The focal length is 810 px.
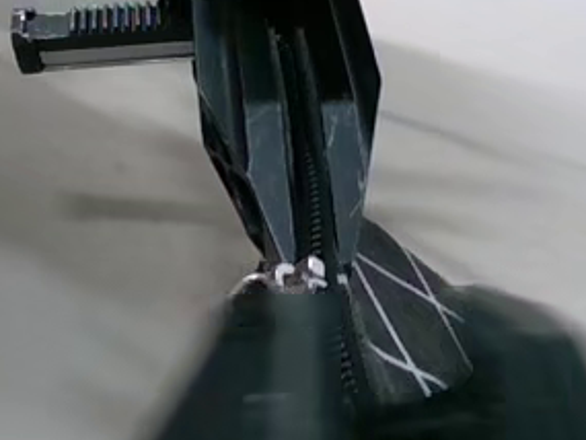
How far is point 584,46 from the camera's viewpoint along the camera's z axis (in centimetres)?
40.9

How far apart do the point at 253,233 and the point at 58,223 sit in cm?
12.2

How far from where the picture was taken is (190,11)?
184mm

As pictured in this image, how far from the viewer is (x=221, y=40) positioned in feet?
0.510

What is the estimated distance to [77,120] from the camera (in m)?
0.273

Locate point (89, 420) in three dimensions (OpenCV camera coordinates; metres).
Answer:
(-0.049, 0.049, 0.196)

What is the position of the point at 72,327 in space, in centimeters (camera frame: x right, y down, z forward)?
(-5.8, 2.8, 21.4)

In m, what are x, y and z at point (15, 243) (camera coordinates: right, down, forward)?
(-0.078, 0.007, 0.229)

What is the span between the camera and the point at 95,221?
24.1 cm

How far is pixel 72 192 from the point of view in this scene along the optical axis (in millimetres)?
248

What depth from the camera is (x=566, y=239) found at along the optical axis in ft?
0.960

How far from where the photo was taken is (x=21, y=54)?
18.2 centimetres

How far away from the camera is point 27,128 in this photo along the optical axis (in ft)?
0.869
